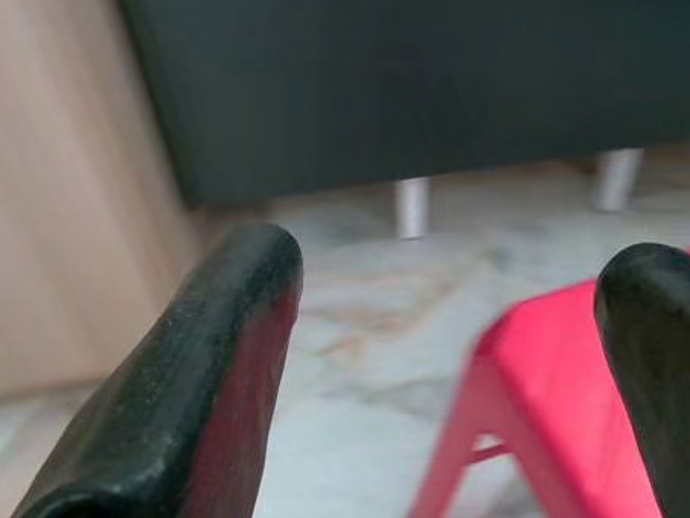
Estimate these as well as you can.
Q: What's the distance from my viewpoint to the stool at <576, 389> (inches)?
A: Around 15.9 inches.
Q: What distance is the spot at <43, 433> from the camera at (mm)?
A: The depth is 924 millimeters.
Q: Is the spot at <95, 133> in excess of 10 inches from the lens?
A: Yes
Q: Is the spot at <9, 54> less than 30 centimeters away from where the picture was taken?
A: No
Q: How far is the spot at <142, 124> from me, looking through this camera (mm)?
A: The depth is 762 millimeters.
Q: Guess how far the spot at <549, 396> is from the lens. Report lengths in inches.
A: The depth is 15.8 inches.
